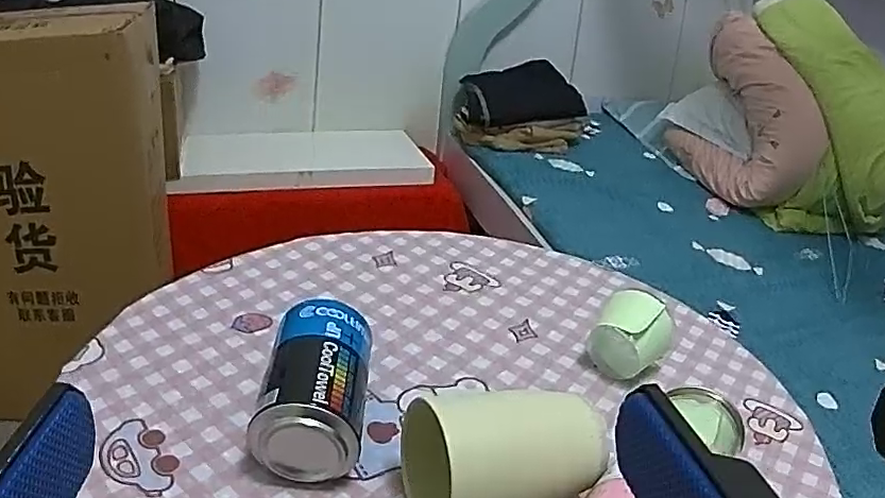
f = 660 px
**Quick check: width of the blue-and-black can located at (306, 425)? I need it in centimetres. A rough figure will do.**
6 centimetres

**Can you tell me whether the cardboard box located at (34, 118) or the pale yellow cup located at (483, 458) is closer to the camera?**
the pale yellow cup

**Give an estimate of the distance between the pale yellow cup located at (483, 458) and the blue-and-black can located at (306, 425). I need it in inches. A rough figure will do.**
4 inches

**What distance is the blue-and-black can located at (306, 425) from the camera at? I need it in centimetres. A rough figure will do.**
35 centimetres

